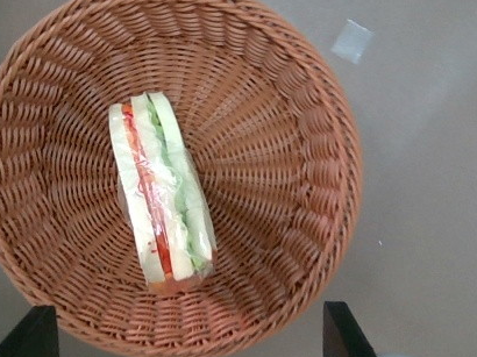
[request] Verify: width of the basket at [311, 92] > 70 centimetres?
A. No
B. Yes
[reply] A. No
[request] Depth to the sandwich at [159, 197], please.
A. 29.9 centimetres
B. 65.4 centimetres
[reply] A. 29.9 centimetres
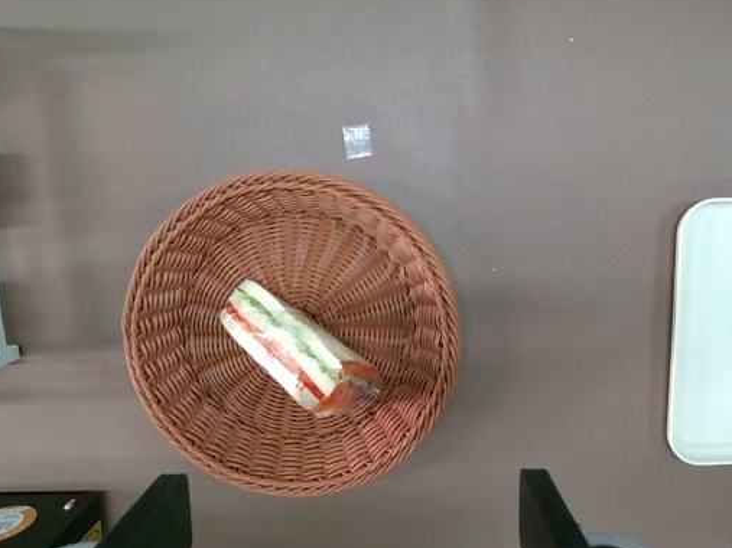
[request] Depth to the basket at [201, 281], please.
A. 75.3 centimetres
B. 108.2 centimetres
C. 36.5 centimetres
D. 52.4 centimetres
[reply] D. 52.4 centimetres
